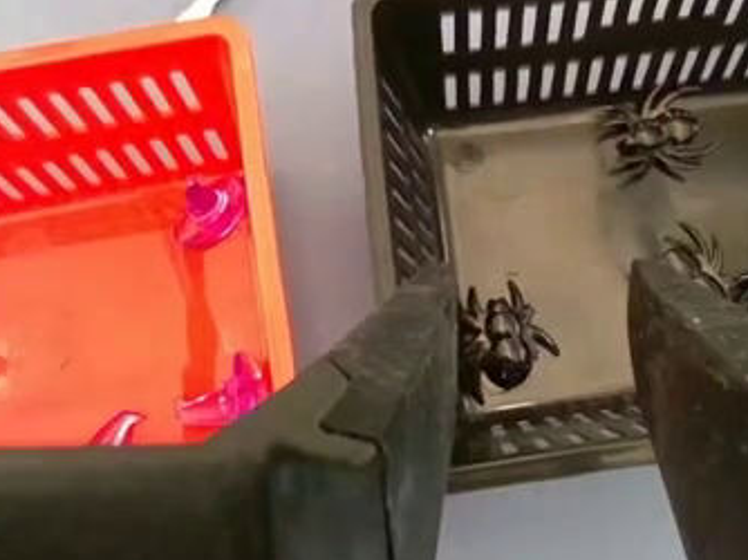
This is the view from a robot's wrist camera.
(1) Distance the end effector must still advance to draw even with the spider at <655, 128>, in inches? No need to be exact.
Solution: 4 in.
